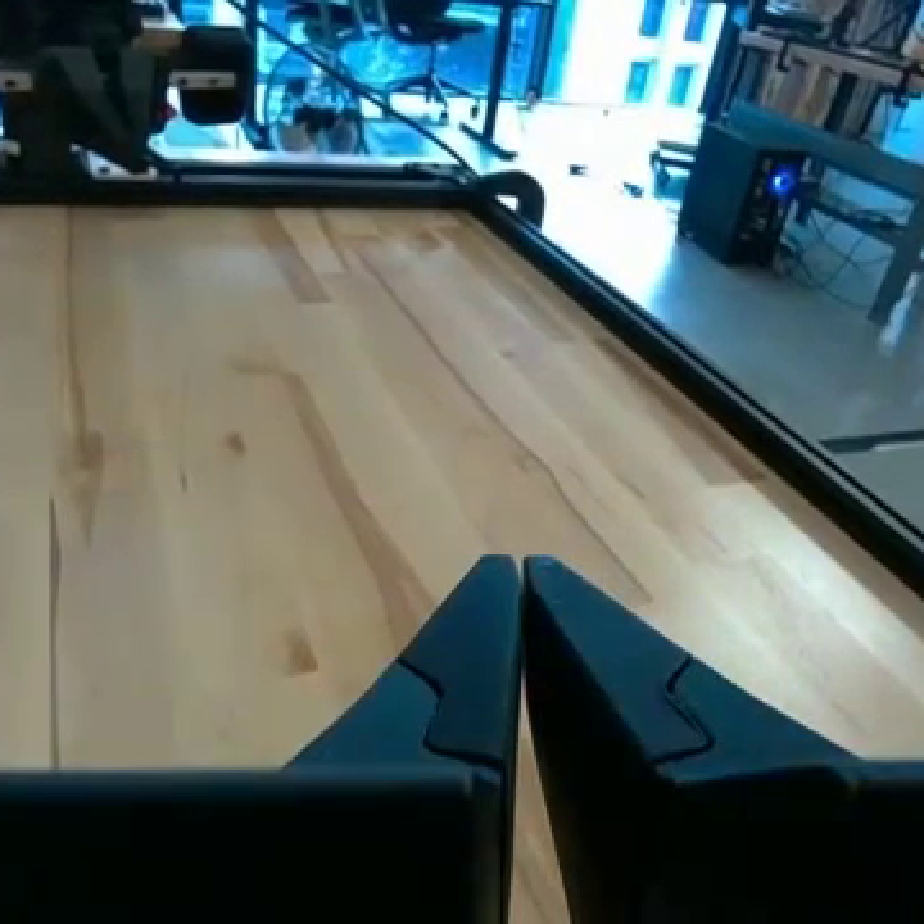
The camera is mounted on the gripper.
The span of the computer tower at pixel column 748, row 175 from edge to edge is 0.414 meters.
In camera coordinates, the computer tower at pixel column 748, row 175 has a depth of 3.319 meters.
